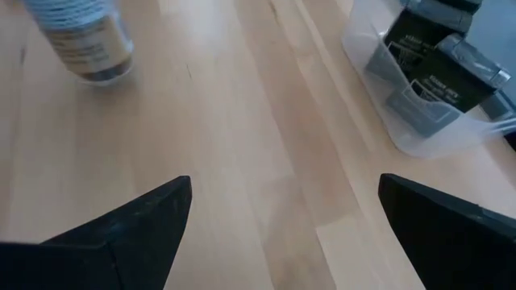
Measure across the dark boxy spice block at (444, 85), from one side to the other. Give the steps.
Physical span ≈ 5.3 cm
Edges: (421, 63), (469, 109)
Apparent span = sqrt((469 - 421)^2 + (109 - 63)^2) = 66 px
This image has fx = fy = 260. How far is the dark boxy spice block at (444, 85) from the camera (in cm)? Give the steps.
Distance = focal length * physical span / apparent span = 260 * 5.3 / 66 = 20.9 cm
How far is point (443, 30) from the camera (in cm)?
21.6
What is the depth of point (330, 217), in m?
0.224
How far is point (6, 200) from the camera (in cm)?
20.7
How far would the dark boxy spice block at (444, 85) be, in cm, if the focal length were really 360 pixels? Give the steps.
Distance = focal length * physical span / apparent span = 360 * 5.3 / 66 = 28.9 cm
